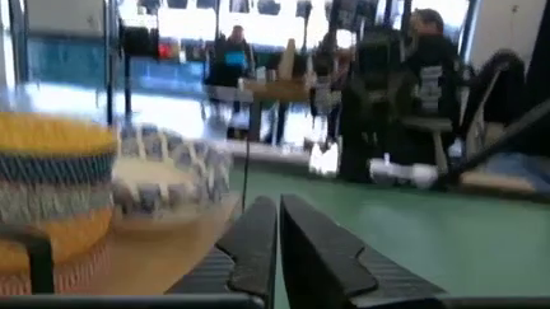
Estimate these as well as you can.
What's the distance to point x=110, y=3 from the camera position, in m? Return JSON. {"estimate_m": 4.146}
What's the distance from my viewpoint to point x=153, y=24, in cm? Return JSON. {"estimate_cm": 419.4}
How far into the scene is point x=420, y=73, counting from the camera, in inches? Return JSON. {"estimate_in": 23.8}
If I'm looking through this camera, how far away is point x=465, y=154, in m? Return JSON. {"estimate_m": 0.800}
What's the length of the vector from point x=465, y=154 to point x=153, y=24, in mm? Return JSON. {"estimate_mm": 4006}
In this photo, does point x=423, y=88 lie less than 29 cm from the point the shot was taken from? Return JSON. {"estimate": false}
